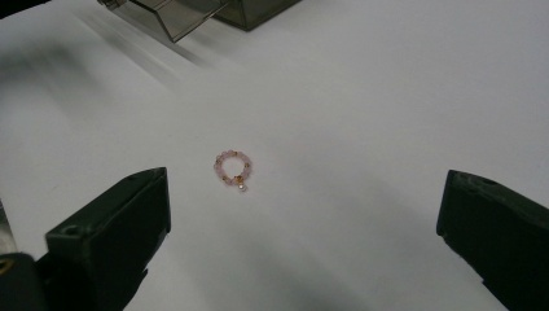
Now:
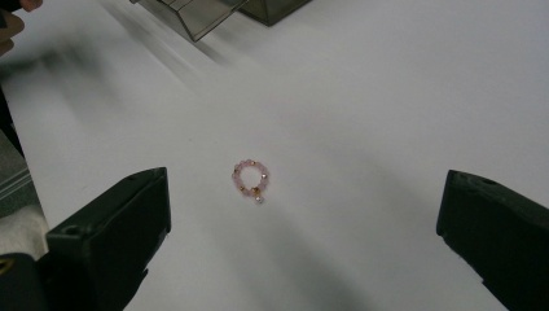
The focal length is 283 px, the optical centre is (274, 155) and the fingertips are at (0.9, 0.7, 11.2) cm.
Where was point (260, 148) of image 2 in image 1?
[242, 140]
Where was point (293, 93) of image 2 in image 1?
[274, 90]
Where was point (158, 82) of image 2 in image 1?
[136, 84]
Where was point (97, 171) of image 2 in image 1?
[70, 171]
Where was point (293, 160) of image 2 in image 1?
[276, 149]
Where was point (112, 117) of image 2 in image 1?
[87, 117]
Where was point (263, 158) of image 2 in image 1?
[245, 149]
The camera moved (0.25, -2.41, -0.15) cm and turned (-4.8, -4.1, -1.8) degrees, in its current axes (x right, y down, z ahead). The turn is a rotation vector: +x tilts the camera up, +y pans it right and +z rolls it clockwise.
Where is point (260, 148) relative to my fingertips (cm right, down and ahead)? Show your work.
Same point in image 1: (242, 140)
Lens distortion: small
Without the rotation = (242, 140) rotated by (4.8, 4.1, 1.8) degrees = (263, 116)
Disparity in y = 116 − 148 = -32 px
Pixels from centre = 116 − 155 = -39 px
Depth = (focal length × move down − pixels from centre × move ahead) / disparity = (283 × (-2.41) − (-39) × (-0.15)) / (-32) = (-682.03 − 5.85) / (-32) = -687.88 / (-32) = 21.5 cm
Right of the camera = (x − centre x) × depth / focal length = (260 − 274) × 21.5 / 283 = -1.1 cm
Down from the camera = (y − centre y) × depth / focal length = (148 − 155) × 21.5 / 283 = -0.5 cm
Offset = (right, down, depth) − fingertips = (-1.1, -0.5, 21.5) − (0.9, 0.7, 11.2) = (-2.0, -1.2, 10.3) cm
Between the fingers? no
